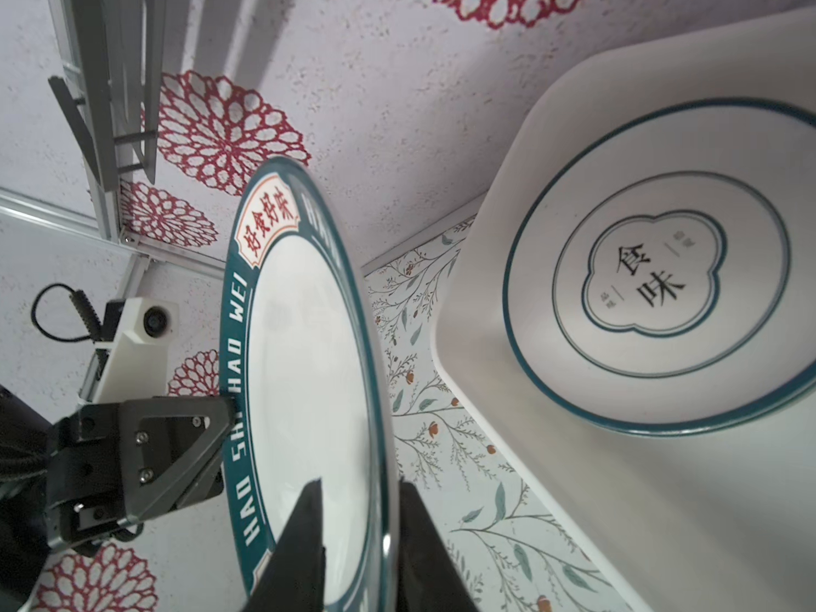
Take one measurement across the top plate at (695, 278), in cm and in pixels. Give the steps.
Actual span ≈ 16.8 cm
Edge pixels: (695, 102), (695, 431)
Span in the image = 431 - 102 = 329 px
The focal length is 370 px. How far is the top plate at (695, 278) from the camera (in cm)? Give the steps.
Distance = focal length * actual span / span in the image = 370 * 16.8 / 329 = 18.9 cm
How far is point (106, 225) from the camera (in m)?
0.648
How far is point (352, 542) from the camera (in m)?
0.121
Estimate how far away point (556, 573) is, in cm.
26.0
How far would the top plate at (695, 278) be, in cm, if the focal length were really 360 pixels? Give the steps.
Distance = focal length * actual span / span in the image = 360 * 16.8 / 329 = 18.4 cm
